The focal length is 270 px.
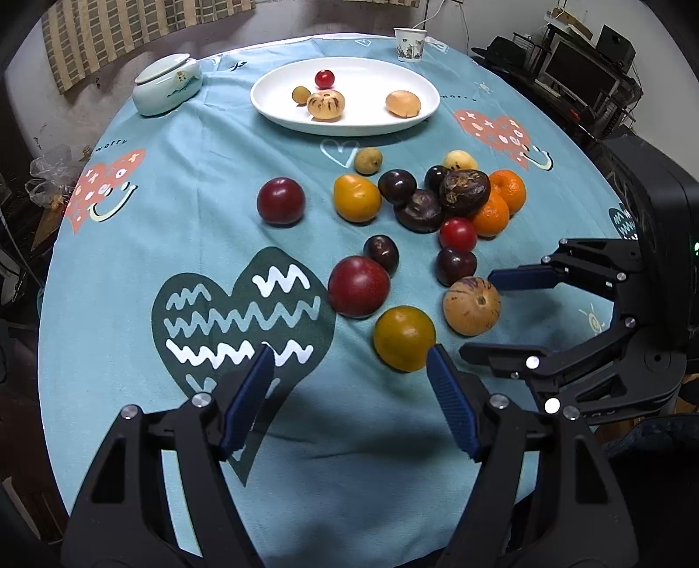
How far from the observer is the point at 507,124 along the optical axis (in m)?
0.34

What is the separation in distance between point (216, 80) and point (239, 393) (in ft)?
1.73

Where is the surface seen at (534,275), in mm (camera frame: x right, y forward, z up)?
(130, 156, 2)

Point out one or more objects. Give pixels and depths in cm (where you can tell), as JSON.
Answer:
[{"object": "paper cup", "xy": [410, 44]}, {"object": "yellow-orange fruit", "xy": [404, 337], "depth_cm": 14.8}, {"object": "pale lidded ceramic jar", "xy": [166, 84], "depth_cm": 26.6}, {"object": "white oval plate", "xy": [280, 94], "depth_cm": 31.0}]

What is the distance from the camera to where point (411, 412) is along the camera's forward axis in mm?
153

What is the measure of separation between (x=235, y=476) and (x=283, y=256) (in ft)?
0.53

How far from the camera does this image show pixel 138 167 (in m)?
0.24

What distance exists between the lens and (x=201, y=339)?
0.16 m

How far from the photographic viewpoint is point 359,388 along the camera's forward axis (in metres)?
0.16

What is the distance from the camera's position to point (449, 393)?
86 mm

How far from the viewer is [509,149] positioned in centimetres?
30.4

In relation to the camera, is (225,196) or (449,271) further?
(225,196)

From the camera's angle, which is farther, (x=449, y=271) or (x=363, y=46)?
(x=363, y=46)

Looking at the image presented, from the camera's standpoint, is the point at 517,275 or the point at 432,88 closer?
the point at 517,275

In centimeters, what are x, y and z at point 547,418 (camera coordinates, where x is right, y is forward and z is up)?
(6.6, 6.2, -4.7)

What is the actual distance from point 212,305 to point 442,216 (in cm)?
19.4

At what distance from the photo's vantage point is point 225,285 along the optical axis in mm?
183

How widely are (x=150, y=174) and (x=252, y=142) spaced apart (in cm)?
13.0
